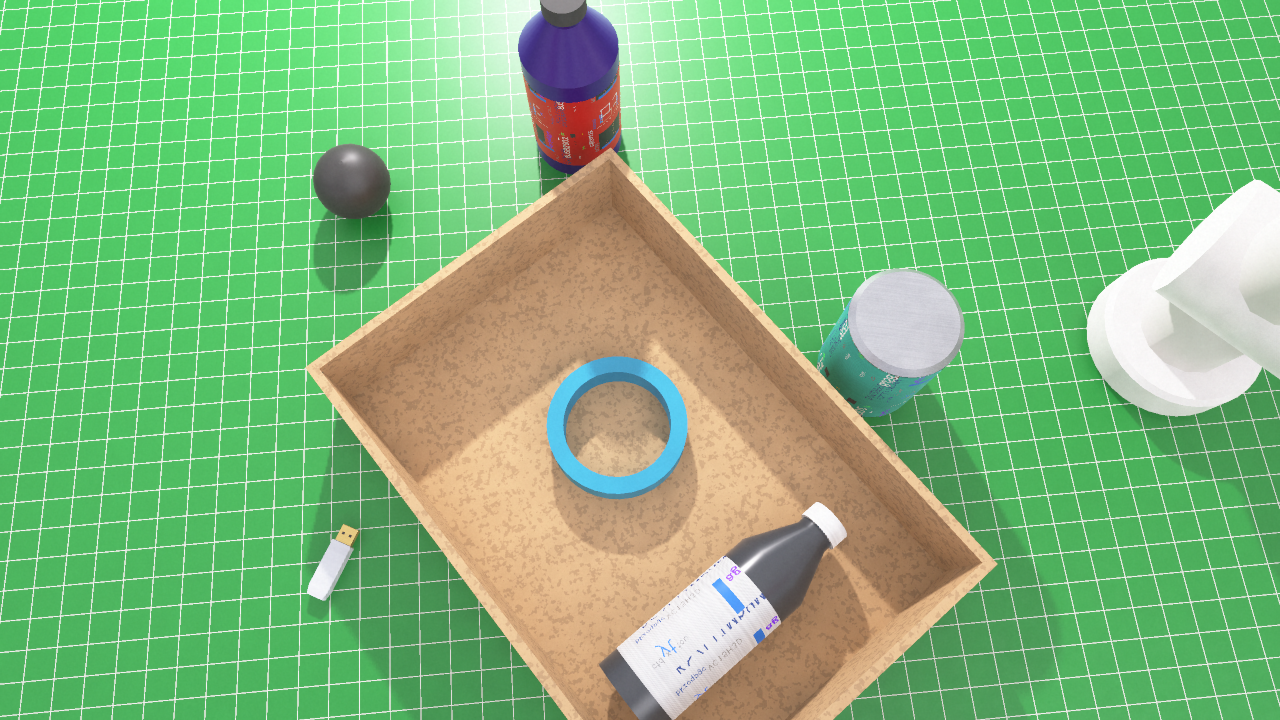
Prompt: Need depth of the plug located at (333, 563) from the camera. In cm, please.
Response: 61.2

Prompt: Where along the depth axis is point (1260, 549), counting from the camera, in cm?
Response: 62.5

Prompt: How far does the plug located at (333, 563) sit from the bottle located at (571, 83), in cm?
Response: 36.7

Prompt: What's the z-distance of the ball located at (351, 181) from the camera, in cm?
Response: 65.3

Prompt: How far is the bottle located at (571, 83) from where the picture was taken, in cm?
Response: 60.1

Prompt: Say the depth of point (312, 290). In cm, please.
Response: 68.3

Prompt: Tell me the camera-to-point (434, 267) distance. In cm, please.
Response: 68.9

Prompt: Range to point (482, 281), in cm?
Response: 64.9

